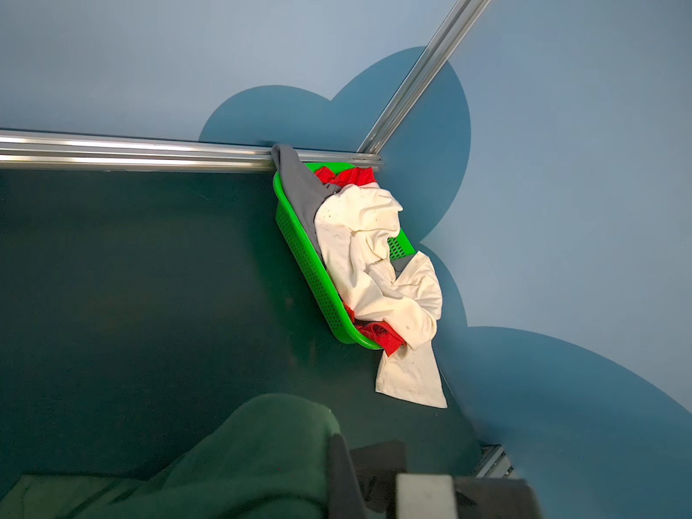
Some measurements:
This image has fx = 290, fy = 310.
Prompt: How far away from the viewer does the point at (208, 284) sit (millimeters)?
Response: about 458mm

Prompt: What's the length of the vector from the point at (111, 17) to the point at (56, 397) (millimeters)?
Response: about 415mm

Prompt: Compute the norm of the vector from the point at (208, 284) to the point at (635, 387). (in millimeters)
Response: about 695mm

